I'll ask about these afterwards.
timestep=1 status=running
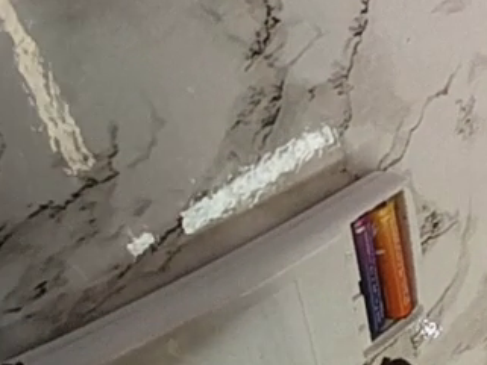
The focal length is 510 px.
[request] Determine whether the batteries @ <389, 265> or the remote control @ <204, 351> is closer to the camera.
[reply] The remote control.
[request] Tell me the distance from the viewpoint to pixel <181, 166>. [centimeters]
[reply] 12.6 cm.
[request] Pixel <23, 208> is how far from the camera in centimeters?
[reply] 10.9 cm.
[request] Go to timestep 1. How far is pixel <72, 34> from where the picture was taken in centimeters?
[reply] 10.6 cm.
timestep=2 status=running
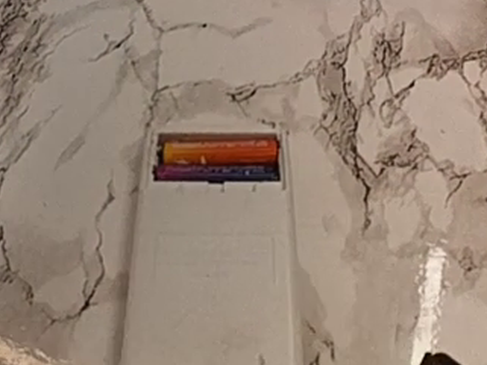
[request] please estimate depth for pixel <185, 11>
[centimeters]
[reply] 25.5 cm.
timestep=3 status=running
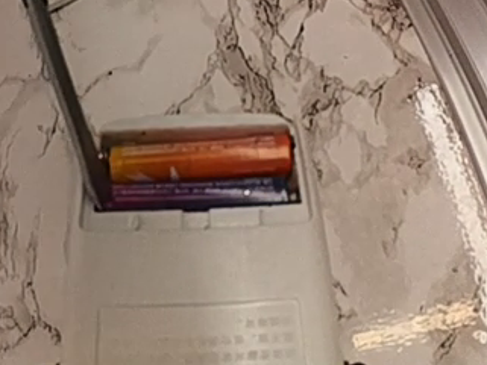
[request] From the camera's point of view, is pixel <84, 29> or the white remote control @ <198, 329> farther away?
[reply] Pixel <84, 29>.
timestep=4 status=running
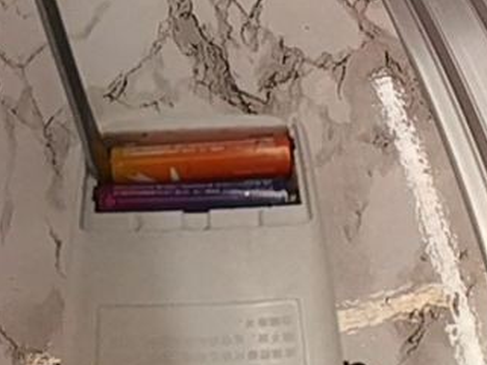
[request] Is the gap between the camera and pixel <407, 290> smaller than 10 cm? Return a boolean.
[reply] False
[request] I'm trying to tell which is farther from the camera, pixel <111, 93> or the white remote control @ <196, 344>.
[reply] Pixel <111, 93>.
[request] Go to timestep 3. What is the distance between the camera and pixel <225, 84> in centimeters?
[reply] 24.9 cm.
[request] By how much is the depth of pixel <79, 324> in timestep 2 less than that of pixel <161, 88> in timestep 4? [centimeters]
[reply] 5.7 cm.
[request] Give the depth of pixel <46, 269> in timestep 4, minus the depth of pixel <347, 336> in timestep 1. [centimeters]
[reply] 5.7 cm.
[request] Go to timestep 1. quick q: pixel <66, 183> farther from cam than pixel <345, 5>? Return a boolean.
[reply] False
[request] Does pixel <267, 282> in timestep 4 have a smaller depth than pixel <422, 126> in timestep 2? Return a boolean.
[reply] True
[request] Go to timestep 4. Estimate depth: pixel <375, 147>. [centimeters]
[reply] 19.8 cm.
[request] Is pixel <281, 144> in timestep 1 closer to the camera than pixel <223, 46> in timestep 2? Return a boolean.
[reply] True
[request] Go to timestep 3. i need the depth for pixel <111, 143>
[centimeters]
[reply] 11.8 cm.
